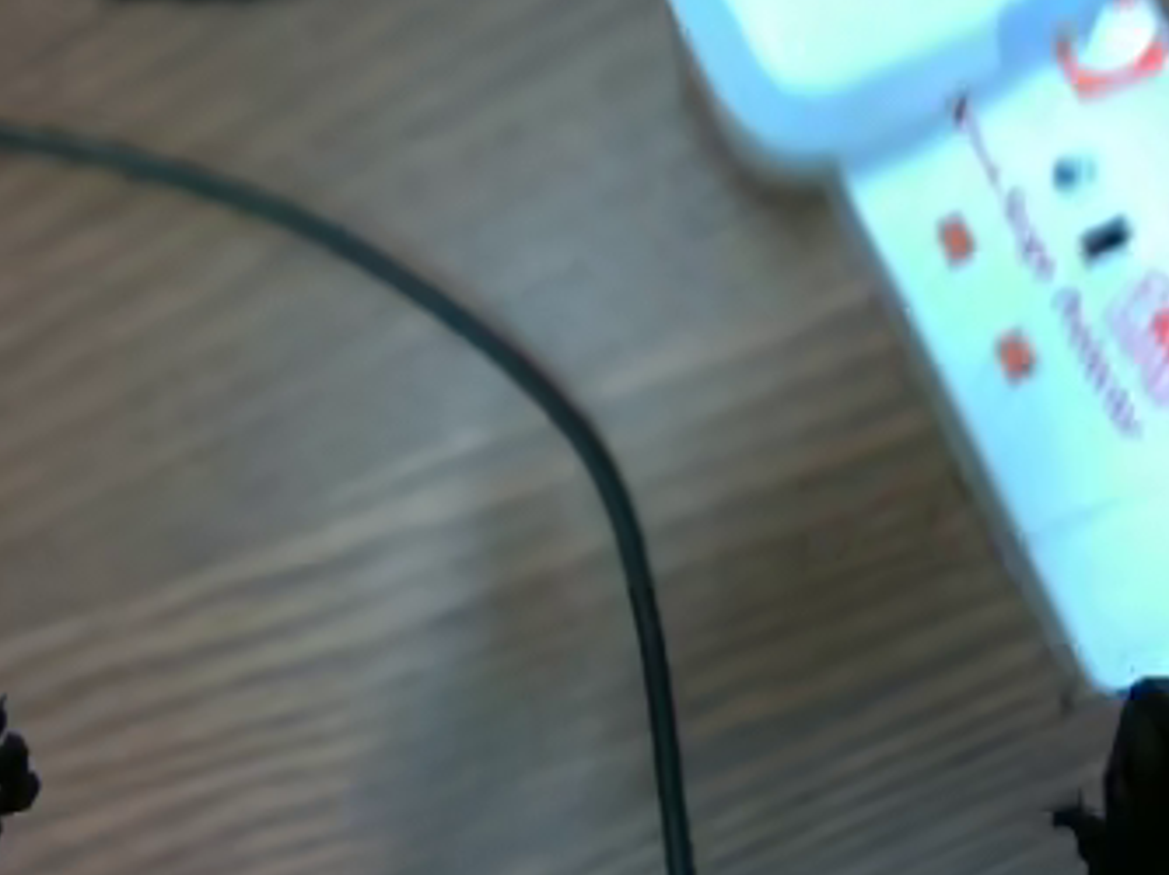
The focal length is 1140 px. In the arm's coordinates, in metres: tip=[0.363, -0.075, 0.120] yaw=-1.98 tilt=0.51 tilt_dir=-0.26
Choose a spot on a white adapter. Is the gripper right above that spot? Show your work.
White adapter: pixel (960, 78)
Going straight down, the gripper lands at: (619, 543)
Offset right in the image ≈ 0.053 m
Offset up in the image ≈ 0.076 m
Image right, in the arm's axes = (cos(yaw), sin(yaw)) = (cos(-1.98), sin(-1.98)) = (-0.398, -0.917)
Image up, in the arm's axes = (-sin(yaw), cos(yaw)) = (0.917, -0.398)
Move = offset right · image right + offset up · image up = 0.053 · (-0.398, -0.917) + 0.076 · (0.917, -0.398) = (0.049, -0.079) m
New position = tip + move = (0.363, -0.075) + (0.049, -0.079) = (0.412, -0.154) m
Length of the move = √(0.049² + (-0.079)²) = 0.093 m
Lined up (within 0.02 m)? 0.093 ≥ 0.02, so no
